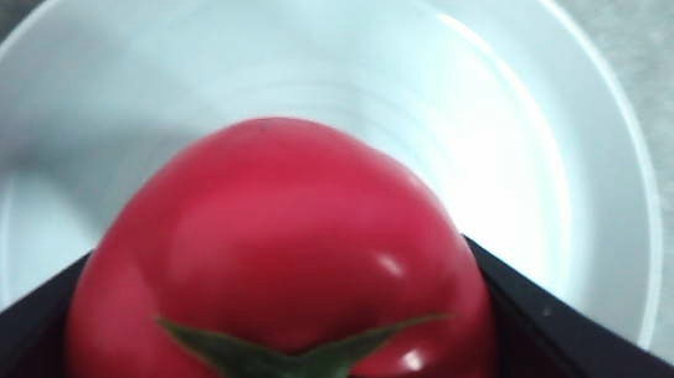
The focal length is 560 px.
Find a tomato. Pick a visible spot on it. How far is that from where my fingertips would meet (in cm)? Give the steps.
Where the fingertips would meet: pixel (290, 255), depth ≈ 12.3 cm
Tomato: pixel (281, 236), depth ≈ 7.5 cm
Ahead = object depth - fingertip depth = 7.5 - 12.3 = -4.8 cm
Right of the fingertips ≈ -0.2 cm
Down from the fingertips ≈ -1.4 cm
Straight-line distance = sqrt(ahead^2 + right^2 + down^2) = sqrt((-4.8)^2 + (-0.2)^2 + (-1.4)^2) = 5.0 cm
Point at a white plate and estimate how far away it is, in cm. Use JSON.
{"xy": [371, 25], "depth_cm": 15.0}
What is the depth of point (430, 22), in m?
0.150
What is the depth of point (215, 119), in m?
0.150
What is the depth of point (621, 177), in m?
0.150
